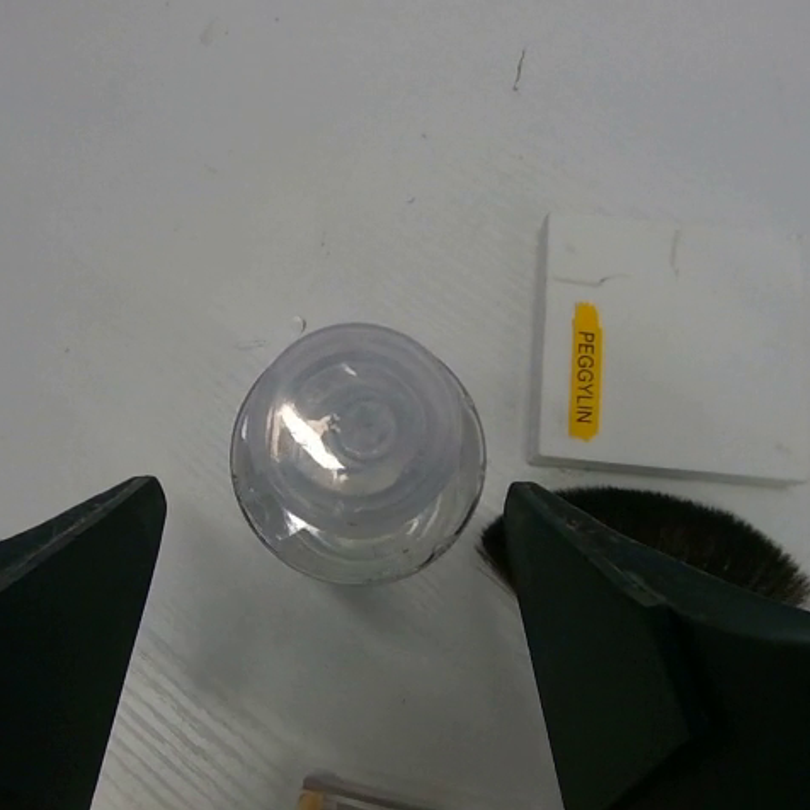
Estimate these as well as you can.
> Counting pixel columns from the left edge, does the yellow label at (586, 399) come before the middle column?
no
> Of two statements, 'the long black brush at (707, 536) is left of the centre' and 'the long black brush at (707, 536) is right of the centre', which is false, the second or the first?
the first
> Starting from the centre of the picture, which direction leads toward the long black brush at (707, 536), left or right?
right
